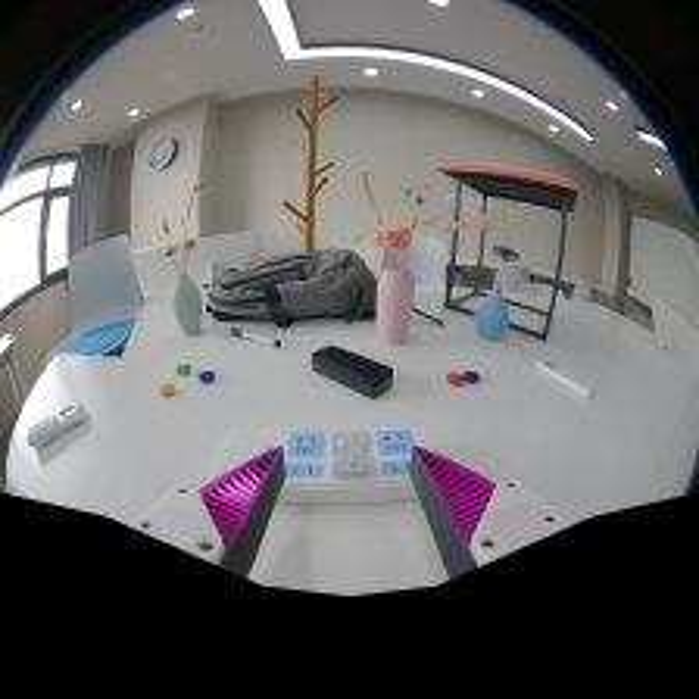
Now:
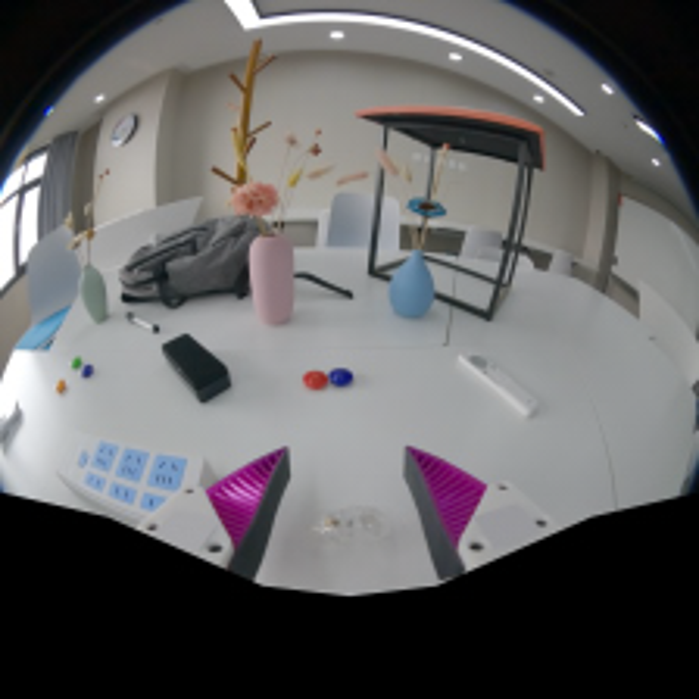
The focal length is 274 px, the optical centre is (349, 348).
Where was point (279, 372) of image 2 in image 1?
[422, 376]
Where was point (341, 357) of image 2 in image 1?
[460, 366]
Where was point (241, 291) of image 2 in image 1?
[350, 317]
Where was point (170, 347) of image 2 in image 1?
[322, 355]
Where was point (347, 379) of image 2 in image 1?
[475, 378]
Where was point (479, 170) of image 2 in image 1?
[505, 207]
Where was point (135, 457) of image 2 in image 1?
[349, 436]
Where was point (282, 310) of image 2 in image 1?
[403, 331]
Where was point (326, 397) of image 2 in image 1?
[465, 391]
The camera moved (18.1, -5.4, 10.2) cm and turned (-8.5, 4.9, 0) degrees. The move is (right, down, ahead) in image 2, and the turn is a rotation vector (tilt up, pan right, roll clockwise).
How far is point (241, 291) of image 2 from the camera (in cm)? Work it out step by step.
Match in image 1: (350, 317)
Lens distortion: too large to triangulate
Depth ≈ 54.5 cm
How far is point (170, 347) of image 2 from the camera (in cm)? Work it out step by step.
Match in image 1: (322, 355)
Lens distortion: too large to triangulate
Depth ≈ 33.6 cm
